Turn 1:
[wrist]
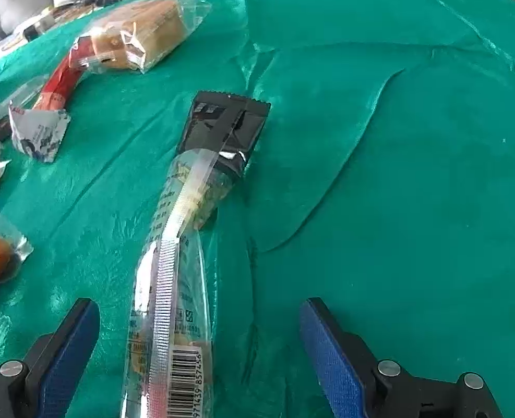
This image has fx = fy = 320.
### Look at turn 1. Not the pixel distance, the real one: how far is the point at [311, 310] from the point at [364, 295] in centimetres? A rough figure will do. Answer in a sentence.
The vector from the point at [311, 310] to the point at [364, 295] has a length of 3 cm.

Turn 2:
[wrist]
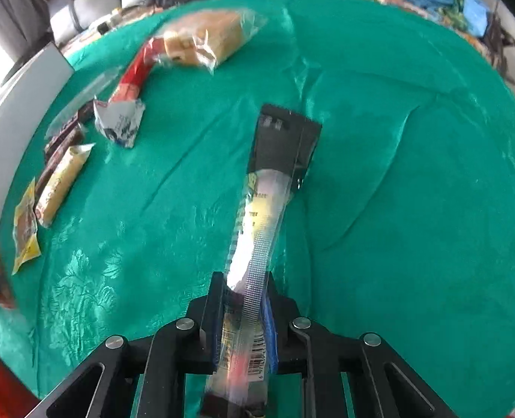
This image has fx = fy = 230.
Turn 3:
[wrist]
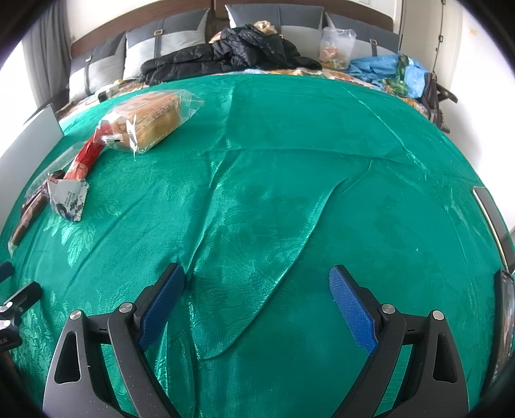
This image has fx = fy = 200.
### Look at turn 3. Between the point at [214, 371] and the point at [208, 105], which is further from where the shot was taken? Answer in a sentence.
From the camera's viewpoint, the farther of the point at [208, 105] and the point at [214, 371] is the point at [208, 105].

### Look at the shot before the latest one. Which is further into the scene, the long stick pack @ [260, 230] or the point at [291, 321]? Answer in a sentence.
Seen from the camera, of the long stick pack @ [260, 230] and the point at [291, 321] the further one is the long stick pack @ [260, 230].

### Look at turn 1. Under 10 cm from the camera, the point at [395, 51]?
No.

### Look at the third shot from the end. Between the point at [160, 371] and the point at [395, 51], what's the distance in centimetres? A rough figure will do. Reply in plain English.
Straight-line distance, the point at [160, 371] to the point at [395, 51]: 27 cm.

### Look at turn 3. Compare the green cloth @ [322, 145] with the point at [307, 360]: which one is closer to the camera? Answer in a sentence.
Between the point at [307, 360] and the green cloth @ [322, 145], the nearer to the camera turns out to be the point at [307, 360].

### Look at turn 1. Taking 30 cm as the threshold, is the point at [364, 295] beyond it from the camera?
No.

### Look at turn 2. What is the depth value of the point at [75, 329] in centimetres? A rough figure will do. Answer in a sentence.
From the lens, the point at [75, 329] is about 13 cm away.

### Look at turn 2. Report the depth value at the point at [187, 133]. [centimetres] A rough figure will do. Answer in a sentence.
The picture puts the point at [187, 133] at a depth of 18 cm.

